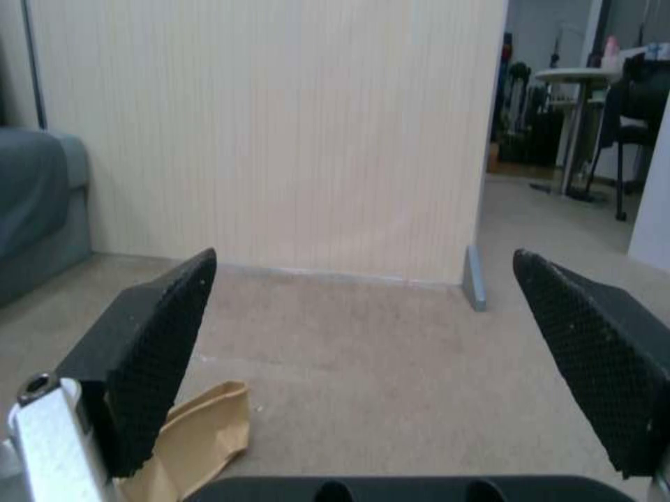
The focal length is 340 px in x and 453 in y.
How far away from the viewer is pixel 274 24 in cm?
92.9

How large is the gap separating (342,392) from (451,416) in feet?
0.65

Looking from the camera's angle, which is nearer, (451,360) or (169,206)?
(451,360)

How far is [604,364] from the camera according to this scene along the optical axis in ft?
0.28

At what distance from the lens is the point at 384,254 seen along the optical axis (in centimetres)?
109.3

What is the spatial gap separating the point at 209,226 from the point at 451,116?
30.73 inches

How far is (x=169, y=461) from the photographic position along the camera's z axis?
1.412 feet

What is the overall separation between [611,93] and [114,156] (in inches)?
110.75

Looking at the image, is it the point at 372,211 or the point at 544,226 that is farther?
the point at 544,226

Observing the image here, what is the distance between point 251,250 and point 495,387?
75.8cm

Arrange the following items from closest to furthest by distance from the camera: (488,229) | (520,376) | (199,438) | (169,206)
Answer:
(199,438), (520,376), (169,206), (488,229)

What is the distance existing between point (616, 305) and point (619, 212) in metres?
2.74

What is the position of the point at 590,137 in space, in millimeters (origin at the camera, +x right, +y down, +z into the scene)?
(2155, -692, 2834)

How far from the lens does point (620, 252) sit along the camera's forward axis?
5.270 ft

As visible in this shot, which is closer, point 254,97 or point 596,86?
point 254,97

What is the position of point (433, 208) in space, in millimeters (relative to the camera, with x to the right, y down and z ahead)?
(305, -90, 1052)

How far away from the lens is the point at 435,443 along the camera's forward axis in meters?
0.55

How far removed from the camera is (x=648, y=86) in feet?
7.24

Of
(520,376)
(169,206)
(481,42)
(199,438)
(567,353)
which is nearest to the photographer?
(567,353)

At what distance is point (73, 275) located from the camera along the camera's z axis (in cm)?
96.8

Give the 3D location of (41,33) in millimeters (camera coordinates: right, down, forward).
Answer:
(-819, -450, 953)

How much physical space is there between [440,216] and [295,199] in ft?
1.48

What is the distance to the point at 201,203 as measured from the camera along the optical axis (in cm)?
107.1
